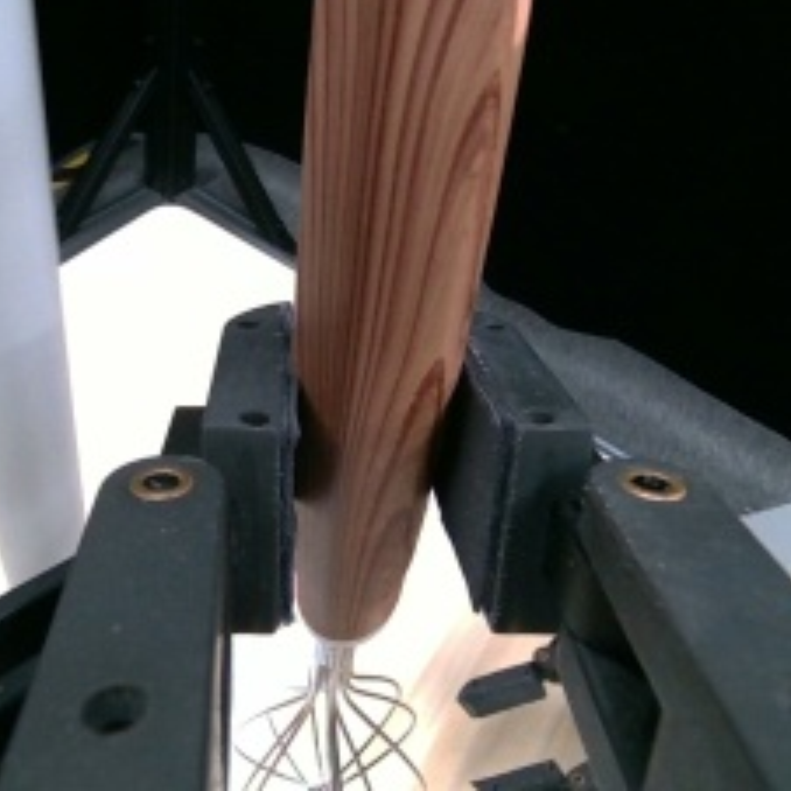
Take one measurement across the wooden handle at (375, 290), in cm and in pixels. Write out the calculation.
Real size ≈ 2.0 cm
Endpoints: (298, 285), (472, 298)
Size in the image = √((472 - 298)² + (298 - 285)²) = 174 px
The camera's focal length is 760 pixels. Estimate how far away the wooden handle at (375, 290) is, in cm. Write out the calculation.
Depth = focal length × real size / size in the image = 760 × 2.0 / 174 = 8.7 cm
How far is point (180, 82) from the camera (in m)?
1.49
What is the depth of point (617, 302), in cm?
142.0
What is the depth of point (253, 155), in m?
1.79
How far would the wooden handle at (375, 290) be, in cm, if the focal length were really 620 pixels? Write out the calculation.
Depth = focal length × real size / size in the image = 620 × 2.0 / 174 = 7.1 cm
